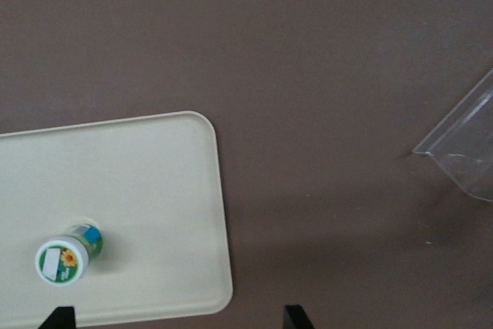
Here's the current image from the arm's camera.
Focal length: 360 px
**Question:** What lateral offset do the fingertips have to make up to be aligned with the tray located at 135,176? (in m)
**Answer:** 0.080 m left.

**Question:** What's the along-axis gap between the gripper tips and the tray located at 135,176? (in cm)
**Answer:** ~31.1 cm.

